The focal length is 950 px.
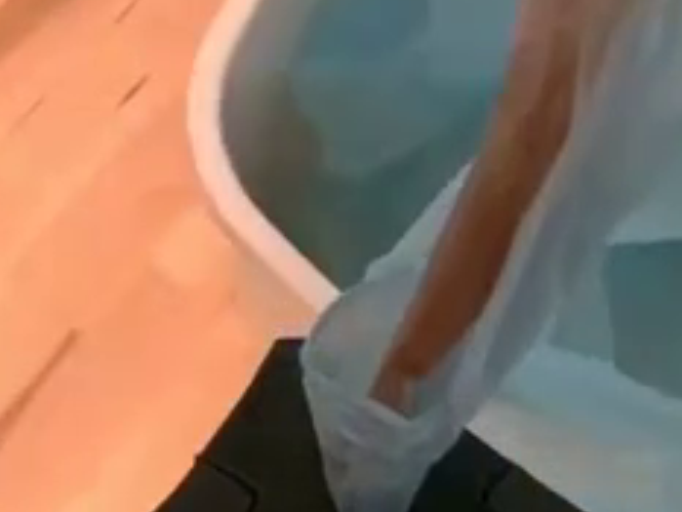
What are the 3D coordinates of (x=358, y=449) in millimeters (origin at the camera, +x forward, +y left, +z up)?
(82, -1, -17)

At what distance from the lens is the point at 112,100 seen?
1.419 ft

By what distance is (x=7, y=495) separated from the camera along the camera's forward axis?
404 millimetres

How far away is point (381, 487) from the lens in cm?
7.8

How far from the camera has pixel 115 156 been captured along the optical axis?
1.410ft

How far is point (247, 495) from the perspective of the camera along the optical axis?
70mm

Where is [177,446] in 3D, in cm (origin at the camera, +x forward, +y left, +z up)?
(41.8, 7.4, -8.4)

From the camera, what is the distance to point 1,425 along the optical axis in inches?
16.01

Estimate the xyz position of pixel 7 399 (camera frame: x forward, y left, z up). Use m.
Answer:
(0.408, 0.148, -0.063)

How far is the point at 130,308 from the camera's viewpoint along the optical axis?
0.42m

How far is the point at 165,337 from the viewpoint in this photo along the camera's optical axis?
1.388 ft

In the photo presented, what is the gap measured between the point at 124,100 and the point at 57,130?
34 millimetres

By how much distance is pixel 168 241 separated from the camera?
42.9cm
